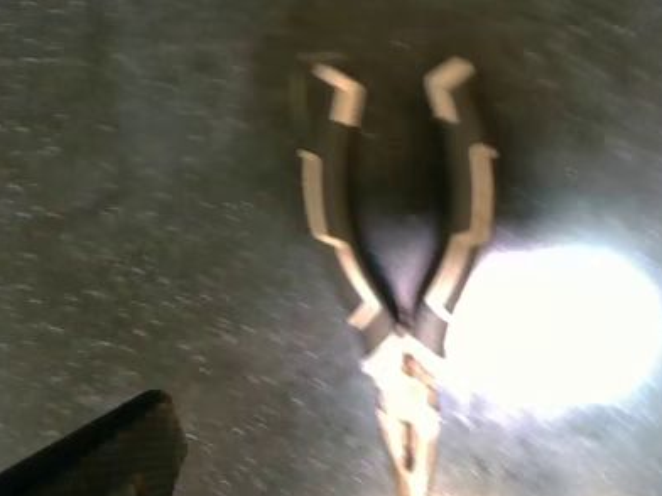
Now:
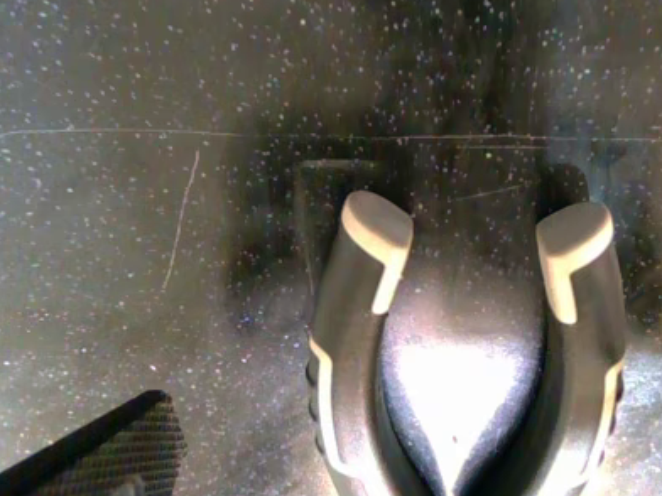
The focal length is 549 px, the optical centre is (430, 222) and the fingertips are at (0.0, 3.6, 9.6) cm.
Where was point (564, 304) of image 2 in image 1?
[448, 110]
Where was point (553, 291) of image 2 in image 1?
[441, 103]
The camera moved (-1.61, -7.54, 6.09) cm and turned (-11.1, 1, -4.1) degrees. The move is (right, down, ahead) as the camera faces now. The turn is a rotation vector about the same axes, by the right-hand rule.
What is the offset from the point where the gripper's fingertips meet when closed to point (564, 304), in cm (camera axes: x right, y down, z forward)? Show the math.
Same point in image 1: (448, 110)
Lens distortion: small
With the camera's turn undone = (448, 110) rotated by (11.1, -1, 4.1) degrees = (452, -5)
Disparity in y = -5 − 304 = -309 px
Pixels from centre = -5 − 222 = -227 px
Depth = (focal length × move down − pixels from centre × move ahead) ÷ disparity = (549 × (-7.54) − (-227) × 6.09) ÷ (-309) = (-4139.46 − (-1382.43)) ÷ (-309) = -2757.03 ÷ (-309) = 8.9 cm
Right of the camera = (x − centre x) × depth ÷ focal length = (564 − 430) × 8.9 ÷ 549 = 2.2 cm
Down from the camera = (y − centre y) × depth ÷ focal length = (304 − 222) × 8.9 ÷ 549 = 1.3 cm
From the fingertips = (right, down, depth) − fingertips = (2.2, 1.3, 8.9) − (0.0, 3.6, 9.6) = (2.2, -2.3, -0.7) cm
Is that point where the fingertips would close? no
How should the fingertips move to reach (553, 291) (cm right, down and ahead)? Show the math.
Same point in image 1: (441, 103)
Lens distortion: small
With the camera's turn undone = (441, 103) rotated by (11.1, -1, 4.1) degrees = (445, -14)
Disparity in y = -14 − 291 = -305 px
Pixels from centre = -14 − 222 = -236 px
Depth = (focal length × move down − pixels from centre × move ahead) ÷ disparity = (549 × (-7.54) − (-236) × 6.09) ÷ (-305) = (-4139.46 − (-1437.24)) ÷ (-305) = -2702.22 ÷ (-305) = 8.9 cm
Right of the camera = (x − centre x) × depth ÷ focal length = (553 − 430) × 8.9 ÷ 549 = 2.0 cm
Down from the camera = (y − centre y) × depth ÷ focal length = (291 − 222) × 8.9 ÷ 549 = 1.1 cm
From the fingertips = (right, down, depth) − fingertips = (2.0, 1.1, 8.9) − (0.0, 3.6, 9.6) = (2.0, -2.5, -0.7) cm
Is that point where the fingertips would close? no
